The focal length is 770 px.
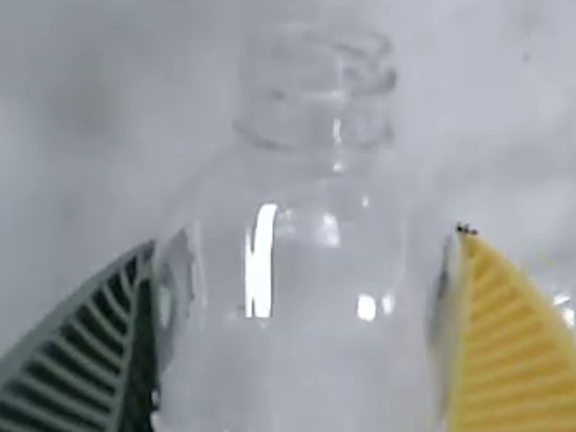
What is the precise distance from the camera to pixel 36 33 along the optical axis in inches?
5.11

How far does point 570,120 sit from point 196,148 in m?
0.069

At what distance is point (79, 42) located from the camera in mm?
131

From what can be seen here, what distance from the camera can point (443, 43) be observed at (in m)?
0.134

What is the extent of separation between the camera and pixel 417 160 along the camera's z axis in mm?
144

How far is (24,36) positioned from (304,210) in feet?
0.185

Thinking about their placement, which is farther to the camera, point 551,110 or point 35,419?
point 551,110

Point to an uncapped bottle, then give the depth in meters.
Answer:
(314, 158), 0.130 meters

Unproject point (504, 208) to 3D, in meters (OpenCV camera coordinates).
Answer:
(0.042, -0.002, 0.150)

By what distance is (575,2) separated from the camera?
0.131 metres

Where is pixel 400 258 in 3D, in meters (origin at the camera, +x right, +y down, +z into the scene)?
(0.019, 0.007, 0.134)

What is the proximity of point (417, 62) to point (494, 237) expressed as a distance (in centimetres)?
4.0

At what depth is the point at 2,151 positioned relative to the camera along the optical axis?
0.460 feet

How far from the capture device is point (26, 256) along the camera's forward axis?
0.151 m

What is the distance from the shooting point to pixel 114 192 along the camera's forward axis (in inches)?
5.71

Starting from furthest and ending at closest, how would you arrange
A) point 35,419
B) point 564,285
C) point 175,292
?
point 564,285
point 175,292
point 35,419

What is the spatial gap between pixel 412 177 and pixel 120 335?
65 mm
